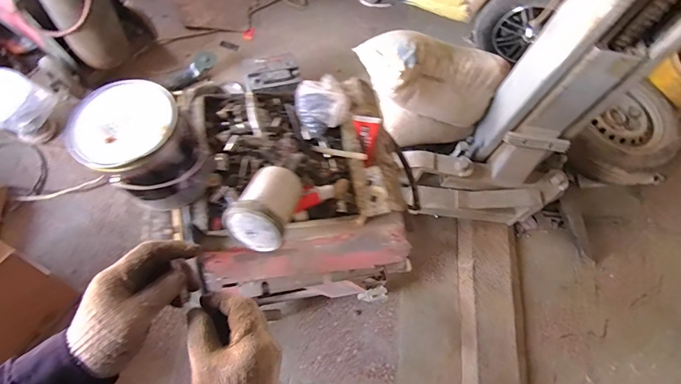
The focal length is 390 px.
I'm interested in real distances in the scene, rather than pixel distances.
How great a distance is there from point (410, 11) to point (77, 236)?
1.939m

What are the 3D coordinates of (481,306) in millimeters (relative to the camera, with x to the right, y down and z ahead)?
(568, 461, 1588)

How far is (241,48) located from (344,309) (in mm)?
1418

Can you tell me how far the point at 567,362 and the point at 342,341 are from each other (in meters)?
0.897

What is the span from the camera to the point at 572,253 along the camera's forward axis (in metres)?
1.758

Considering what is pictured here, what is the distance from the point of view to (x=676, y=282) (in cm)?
177.3

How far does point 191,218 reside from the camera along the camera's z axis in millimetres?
694

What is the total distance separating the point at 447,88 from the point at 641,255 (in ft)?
4.093

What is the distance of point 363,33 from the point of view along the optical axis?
2248 mm

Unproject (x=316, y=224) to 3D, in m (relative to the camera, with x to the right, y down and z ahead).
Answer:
(-0.045, 0.061, 0.740)

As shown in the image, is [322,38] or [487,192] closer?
[487,192]

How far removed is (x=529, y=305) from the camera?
1.640 metres

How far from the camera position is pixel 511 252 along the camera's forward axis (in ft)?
5.585

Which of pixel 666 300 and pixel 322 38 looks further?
pixel 322 38

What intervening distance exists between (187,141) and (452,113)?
111.6 centimetres

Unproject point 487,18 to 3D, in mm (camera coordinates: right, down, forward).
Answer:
(731, -862, 1957)

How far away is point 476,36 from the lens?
2100 millimetres

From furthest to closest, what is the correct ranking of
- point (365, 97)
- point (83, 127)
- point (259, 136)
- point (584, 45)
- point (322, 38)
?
point (322, 38), point (584, 45), point (365, 97), point (259, 136), point (83, 127)

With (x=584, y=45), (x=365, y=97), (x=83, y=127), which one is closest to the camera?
(x=83, y=127)

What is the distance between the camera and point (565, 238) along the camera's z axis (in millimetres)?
1783

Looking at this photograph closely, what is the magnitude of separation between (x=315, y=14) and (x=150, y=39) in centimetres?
86.7

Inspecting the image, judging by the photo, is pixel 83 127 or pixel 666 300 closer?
pixel 83 127

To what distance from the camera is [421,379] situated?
1480 mm
